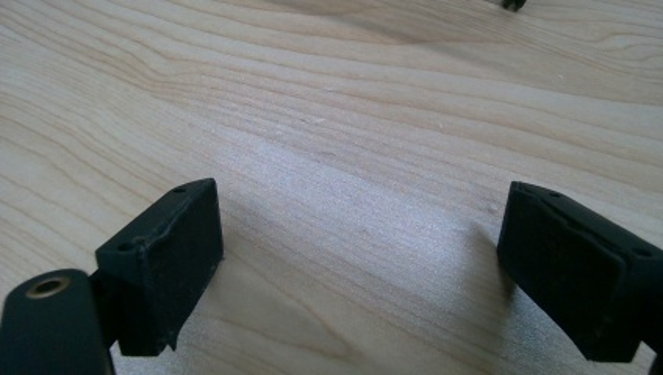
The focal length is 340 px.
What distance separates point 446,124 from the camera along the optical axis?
0.399ft

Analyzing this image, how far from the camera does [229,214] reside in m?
0.11

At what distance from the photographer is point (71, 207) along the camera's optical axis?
0.11 metres

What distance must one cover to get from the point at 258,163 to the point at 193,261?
47mm

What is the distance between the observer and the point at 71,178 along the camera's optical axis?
4.40 inches

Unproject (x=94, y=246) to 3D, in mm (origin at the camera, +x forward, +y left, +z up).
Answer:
(101, 71, -18)

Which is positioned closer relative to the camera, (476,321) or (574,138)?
(476,321)

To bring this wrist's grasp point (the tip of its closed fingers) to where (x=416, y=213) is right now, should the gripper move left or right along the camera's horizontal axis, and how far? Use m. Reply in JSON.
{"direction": "right", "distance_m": 0.018}

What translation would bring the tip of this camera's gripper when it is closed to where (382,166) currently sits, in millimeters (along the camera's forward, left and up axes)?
(1, -8, 13)

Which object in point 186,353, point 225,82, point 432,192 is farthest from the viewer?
point 225,82

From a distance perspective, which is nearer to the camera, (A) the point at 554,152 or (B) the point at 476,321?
(B) the point at 476,321

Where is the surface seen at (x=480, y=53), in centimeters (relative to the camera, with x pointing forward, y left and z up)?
(13.7, -6.1, 5.4)

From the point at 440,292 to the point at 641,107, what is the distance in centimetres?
10.7

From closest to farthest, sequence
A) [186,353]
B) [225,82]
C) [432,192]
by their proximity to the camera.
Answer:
[186,353]
[432,192]
[225,82]

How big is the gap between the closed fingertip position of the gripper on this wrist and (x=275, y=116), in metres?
0.04

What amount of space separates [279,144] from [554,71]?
112mm

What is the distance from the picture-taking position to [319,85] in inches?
5.10

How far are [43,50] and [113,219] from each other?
8.9 cm

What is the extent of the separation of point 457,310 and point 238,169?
7.9 centimetres

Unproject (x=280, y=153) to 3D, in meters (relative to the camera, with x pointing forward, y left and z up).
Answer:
(0.116, 0.017, 0.011)

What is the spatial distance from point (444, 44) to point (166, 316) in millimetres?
137

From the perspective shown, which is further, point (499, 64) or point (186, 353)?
point (499, 64)

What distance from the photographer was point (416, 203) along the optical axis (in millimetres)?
107

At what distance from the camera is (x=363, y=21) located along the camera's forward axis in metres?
0.15

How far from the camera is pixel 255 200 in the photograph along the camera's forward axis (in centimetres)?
10.8

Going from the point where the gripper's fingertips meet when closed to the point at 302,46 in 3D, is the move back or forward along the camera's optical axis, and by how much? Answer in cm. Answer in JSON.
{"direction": "forward", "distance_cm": 2.7}

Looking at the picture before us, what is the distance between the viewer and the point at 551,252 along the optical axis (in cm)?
7.2
